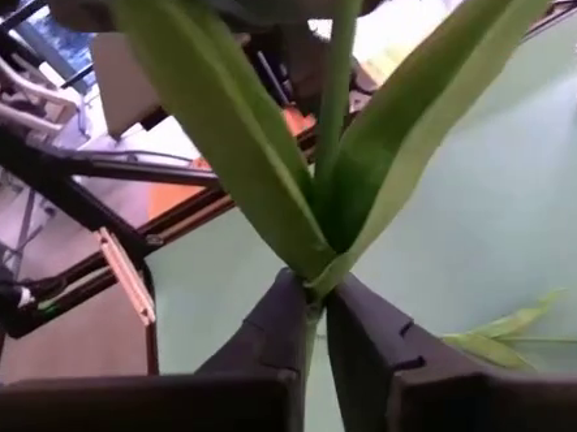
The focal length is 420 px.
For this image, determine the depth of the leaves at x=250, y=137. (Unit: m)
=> Approximately 0.084 meters
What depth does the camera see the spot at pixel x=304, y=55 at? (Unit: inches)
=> Approximately 19.7 inches
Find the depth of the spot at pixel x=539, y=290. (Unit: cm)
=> Approximately 40.8 centimeters
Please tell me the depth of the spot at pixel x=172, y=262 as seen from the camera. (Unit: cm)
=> Approximately 63.9 centimeters
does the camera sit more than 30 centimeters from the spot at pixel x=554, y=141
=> Yes
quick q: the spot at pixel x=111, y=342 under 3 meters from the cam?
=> Yes
